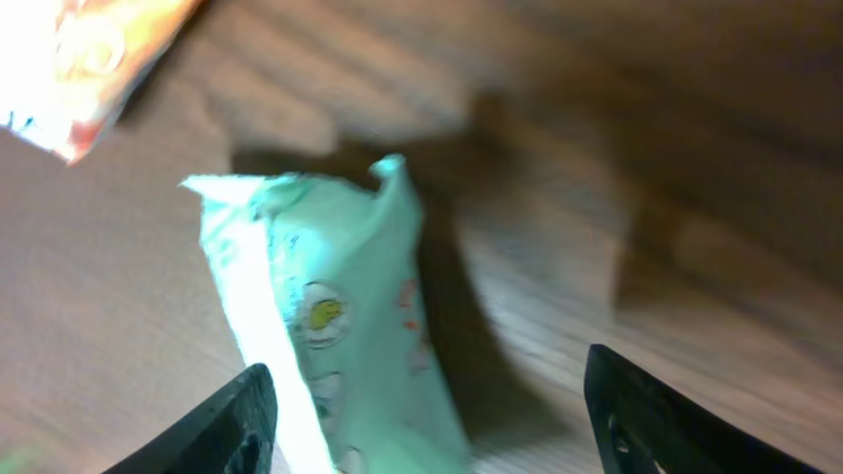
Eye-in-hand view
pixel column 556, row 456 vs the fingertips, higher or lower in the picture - lower
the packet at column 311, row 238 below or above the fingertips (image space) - above
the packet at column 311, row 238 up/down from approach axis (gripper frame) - up 3.2 cm
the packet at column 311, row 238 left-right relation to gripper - left
